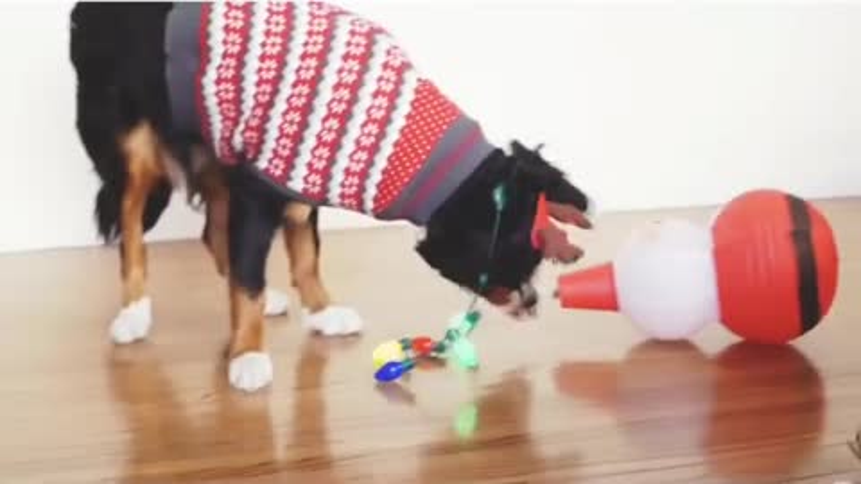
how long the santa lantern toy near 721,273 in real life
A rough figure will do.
0.5 metres.
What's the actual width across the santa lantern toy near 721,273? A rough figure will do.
0.2 metres.
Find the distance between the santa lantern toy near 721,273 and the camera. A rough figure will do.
3.1 metres.
